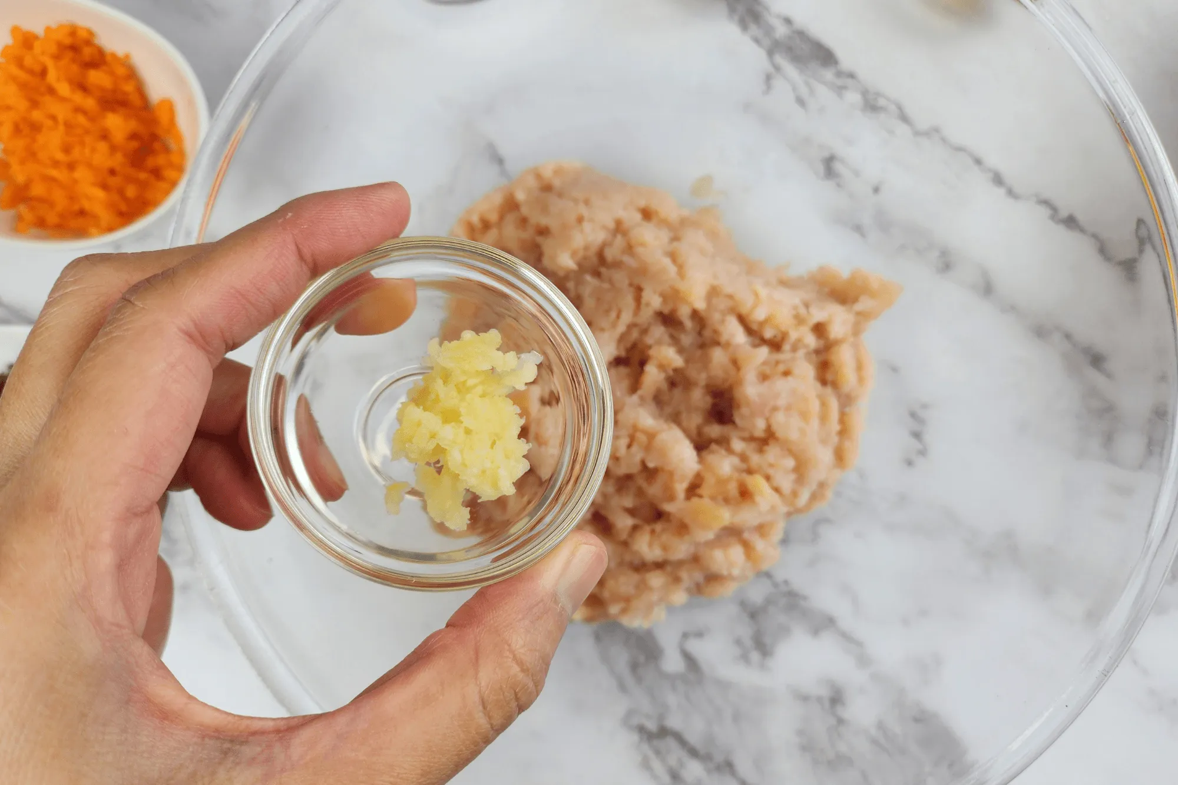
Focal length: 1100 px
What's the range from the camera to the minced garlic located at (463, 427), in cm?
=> Approx. 19.4 cm.
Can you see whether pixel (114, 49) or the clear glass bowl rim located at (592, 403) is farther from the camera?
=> Pixel (114, 49).
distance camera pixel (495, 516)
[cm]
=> Approx. 22.7 cm.
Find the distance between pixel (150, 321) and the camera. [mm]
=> Approx. 190 mm.
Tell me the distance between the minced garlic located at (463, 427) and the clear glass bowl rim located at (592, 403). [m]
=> Approx. 0.031 m.
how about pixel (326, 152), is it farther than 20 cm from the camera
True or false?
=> True.
